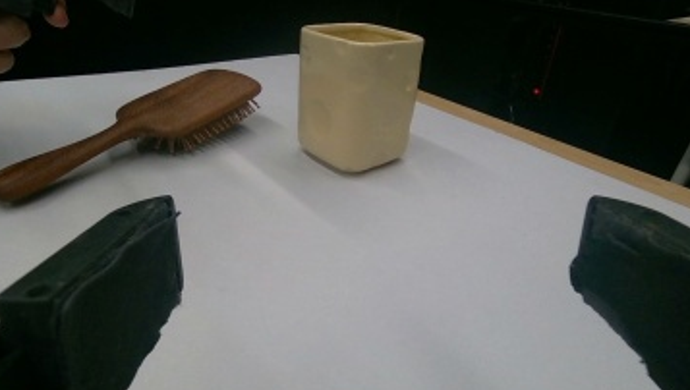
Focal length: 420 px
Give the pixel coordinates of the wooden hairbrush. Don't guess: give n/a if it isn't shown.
130,126
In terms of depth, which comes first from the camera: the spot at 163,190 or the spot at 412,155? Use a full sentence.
In this photo, of the spot at 163,190 and the spot at 412,155, the one closer to the camera is the spot at 163,190.
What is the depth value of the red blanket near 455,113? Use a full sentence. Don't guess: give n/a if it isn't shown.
n/a
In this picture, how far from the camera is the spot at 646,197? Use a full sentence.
Measured from the camera, the spot at 646,197 is 367 mm away.
